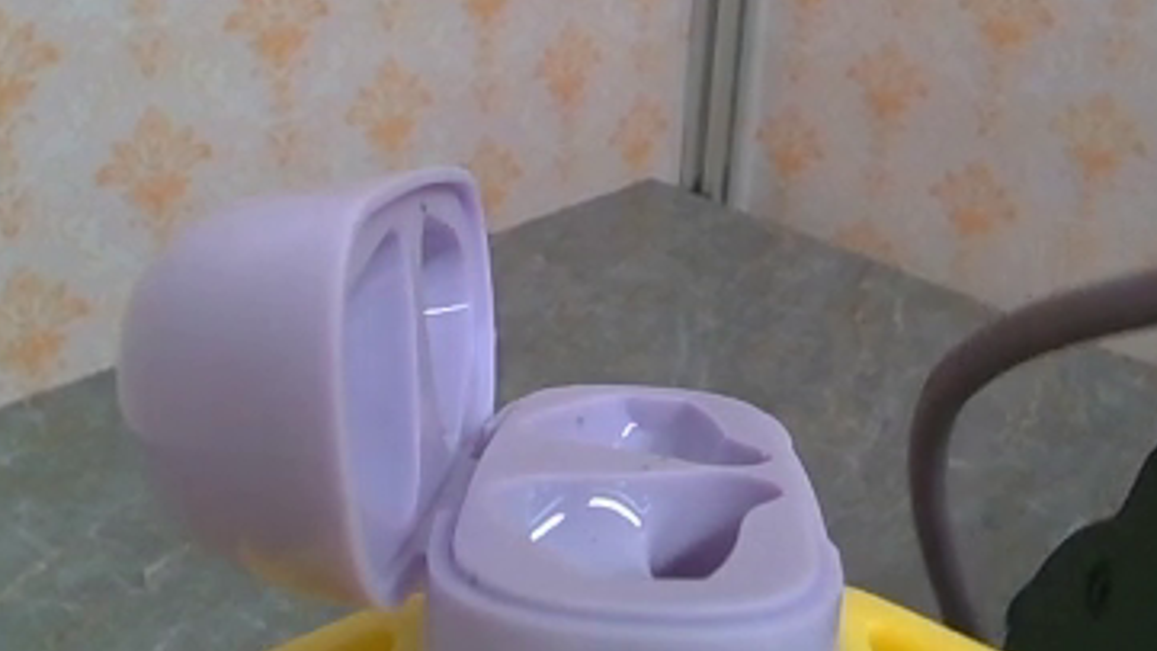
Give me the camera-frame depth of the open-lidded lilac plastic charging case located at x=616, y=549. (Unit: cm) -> The depth is 6.7 centimetres.
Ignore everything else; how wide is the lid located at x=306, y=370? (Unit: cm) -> Just about 2.1 centimetres.
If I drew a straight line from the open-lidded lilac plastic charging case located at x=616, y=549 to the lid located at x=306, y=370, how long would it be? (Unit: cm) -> Around 1.9 centimetres.
